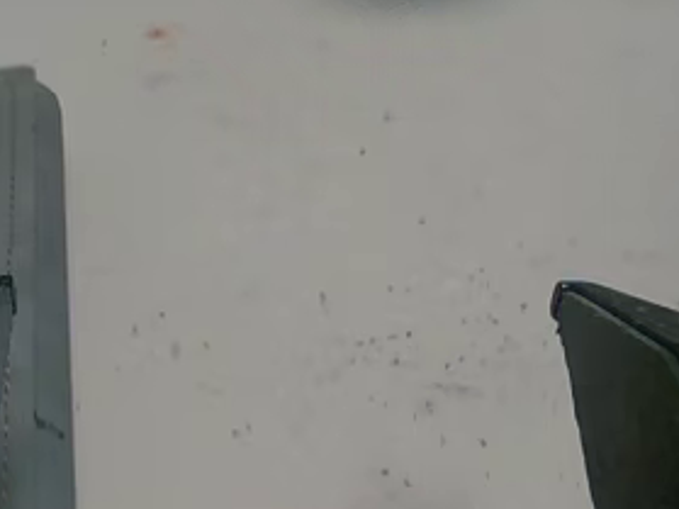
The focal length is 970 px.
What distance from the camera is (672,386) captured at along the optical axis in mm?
97

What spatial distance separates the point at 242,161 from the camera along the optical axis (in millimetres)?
259

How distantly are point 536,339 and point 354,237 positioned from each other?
5.0 centimetres

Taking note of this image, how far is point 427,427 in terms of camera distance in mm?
194

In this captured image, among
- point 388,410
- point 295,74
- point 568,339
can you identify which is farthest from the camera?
point 295,74

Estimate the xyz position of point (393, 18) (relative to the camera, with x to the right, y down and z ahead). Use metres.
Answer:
(0.018, -0.079, 0.320)

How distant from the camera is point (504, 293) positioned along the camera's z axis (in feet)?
0.734

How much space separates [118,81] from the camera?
0.947 feet

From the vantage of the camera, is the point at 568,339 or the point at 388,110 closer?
the point at 568,339

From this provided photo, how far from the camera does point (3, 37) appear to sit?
0.308 meters

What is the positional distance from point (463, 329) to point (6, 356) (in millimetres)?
120

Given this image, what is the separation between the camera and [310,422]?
0.635ft

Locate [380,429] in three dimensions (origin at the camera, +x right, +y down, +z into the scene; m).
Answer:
(0.008, 0.035, 0.193)

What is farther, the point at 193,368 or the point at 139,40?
the point at 139,40

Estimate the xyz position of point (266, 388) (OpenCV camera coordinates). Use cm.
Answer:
(-1.5, 2.8, 20.0)

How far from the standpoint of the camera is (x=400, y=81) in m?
0.291

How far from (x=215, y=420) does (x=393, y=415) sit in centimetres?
3.6

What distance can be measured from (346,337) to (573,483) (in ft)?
0.179

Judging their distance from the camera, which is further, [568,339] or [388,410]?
[388,410]

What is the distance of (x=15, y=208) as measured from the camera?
203 mm

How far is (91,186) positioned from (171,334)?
0.200ft

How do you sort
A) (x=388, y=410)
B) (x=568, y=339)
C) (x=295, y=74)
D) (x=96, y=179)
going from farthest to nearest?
(x=295, y=74), (x=96, y=179), (x=388, y=410), (x=568, y=339)

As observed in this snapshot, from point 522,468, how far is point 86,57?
0.192m
